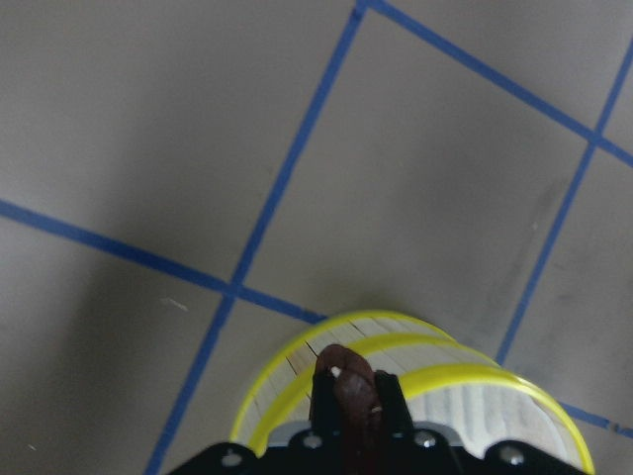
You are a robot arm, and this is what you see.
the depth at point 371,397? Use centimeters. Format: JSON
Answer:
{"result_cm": 13.9}
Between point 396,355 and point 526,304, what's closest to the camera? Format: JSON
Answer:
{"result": "point 396,355"}
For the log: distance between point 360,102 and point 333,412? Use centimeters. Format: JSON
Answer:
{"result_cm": 26.7}
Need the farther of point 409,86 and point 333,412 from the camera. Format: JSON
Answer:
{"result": "point 409,86"}
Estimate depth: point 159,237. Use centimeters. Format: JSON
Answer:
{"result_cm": 31.9}
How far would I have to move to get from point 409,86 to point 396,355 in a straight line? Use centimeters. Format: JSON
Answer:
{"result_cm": 20.6}
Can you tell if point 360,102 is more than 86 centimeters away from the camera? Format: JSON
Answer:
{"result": false}
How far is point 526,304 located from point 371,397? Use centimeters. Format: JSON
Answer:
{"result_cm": 32.0}
